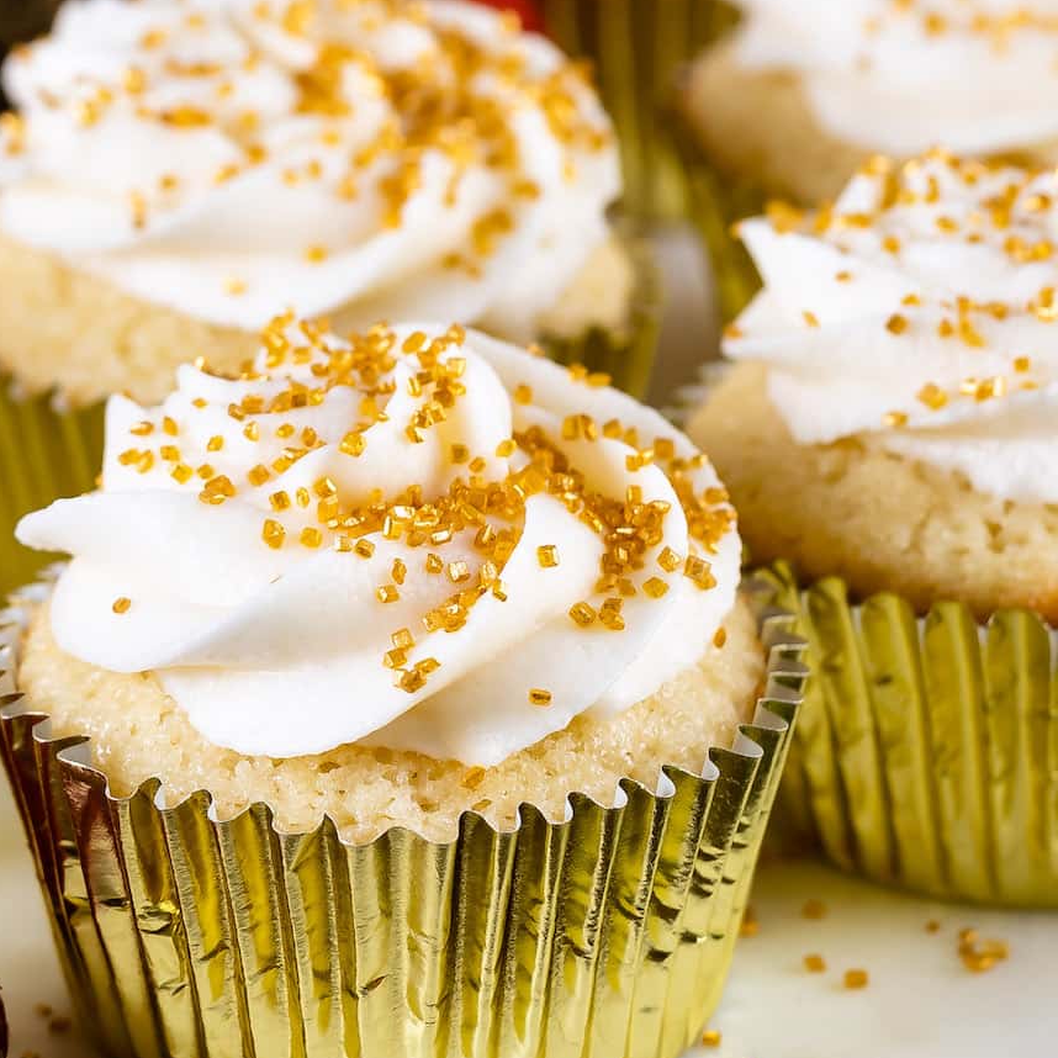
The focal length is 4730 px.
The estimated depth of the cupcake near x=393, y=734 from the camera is 39 centimeters.
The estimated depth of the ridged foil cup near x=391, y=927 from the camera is 39 centimeters.
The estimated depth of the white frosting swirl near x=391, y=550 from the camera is 39 centimeters.
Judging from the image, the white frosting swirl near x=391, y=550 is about 6 centimeters long.
